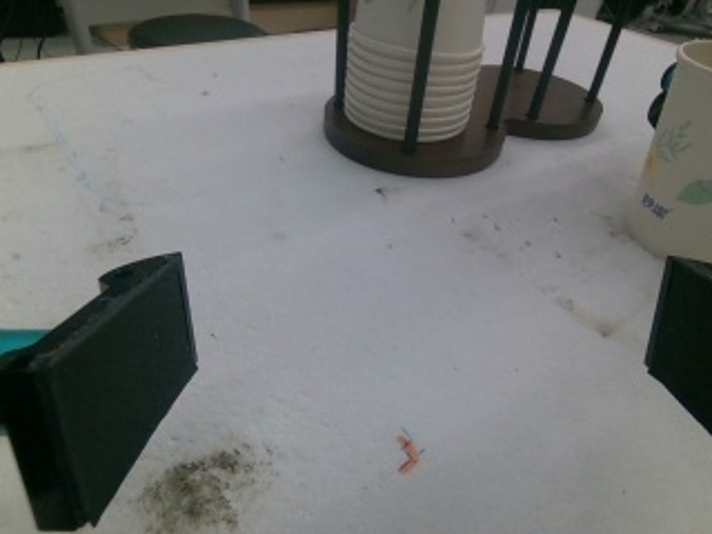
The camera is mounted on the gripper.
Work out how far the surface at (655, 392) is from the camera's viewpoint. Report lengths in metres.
0.154 m
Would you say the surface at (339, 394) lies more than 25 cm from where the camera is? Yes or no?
no
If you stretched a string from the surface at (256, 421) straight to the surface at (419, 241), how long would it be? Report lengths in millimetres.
106 mm
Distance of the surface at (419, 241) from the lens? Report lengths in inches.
8.2 in
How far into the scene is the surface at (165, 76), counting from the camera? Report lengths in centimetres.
33.2 cm
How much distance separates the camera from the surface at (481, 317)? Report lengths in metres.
0.176 m
